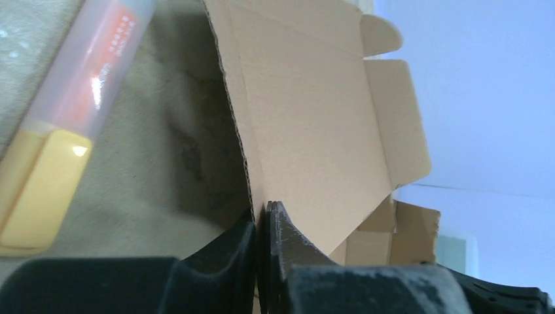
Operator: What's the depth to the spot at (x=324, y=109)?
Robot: 25.8 centimeters
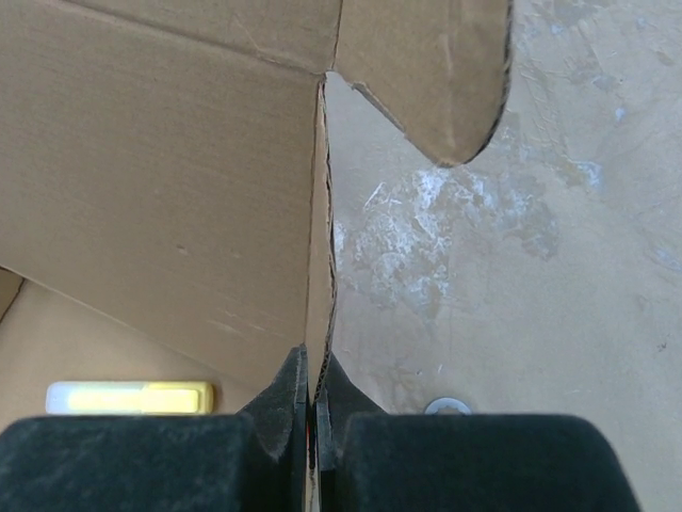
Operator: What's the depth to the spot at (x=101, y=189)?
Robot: 17.9 centimeters
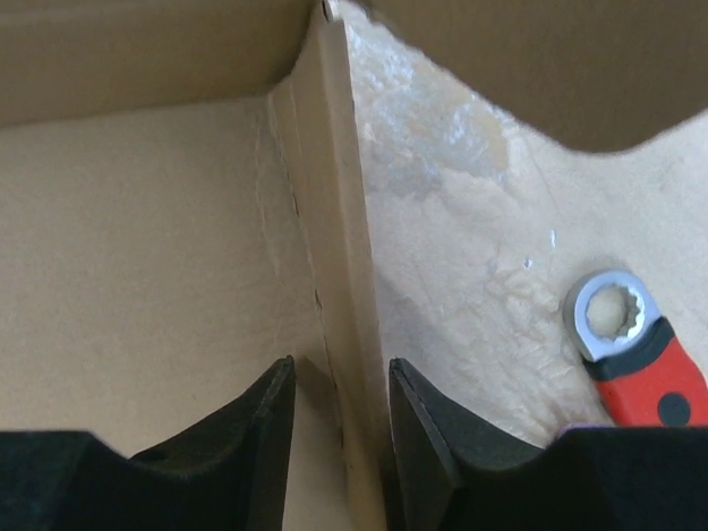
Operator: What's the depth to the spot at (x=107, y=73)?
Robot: 12.8 centimeters
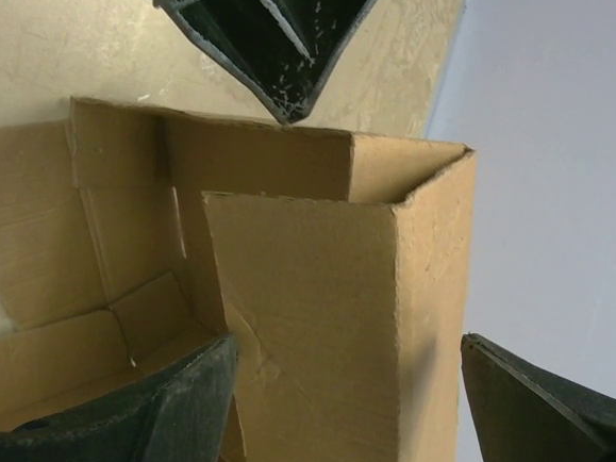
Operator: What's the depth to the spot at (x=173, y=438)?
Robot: 9.6 centimeters
